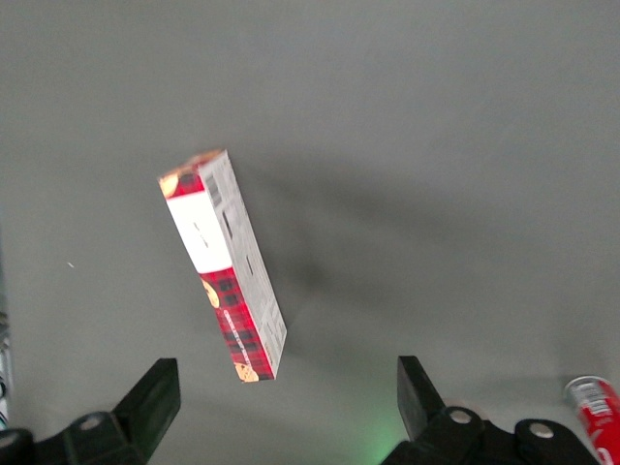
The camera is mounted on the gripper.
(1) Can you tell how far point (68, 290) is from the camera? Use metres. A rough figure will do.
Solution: 0.51 m.
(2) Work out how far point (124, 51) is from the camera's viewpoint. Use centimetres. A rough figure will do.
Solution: 37 cm.
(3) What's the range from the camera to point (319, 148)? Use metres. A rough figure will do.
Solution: 0.39 m.
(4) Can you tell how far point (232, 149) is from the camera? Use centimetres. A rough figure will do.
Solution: 40 cm.
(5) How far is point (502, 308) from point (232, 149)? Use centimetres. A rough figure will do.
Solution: 36 cm.
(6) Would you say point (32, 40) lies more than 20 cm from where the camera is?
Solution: Yes.
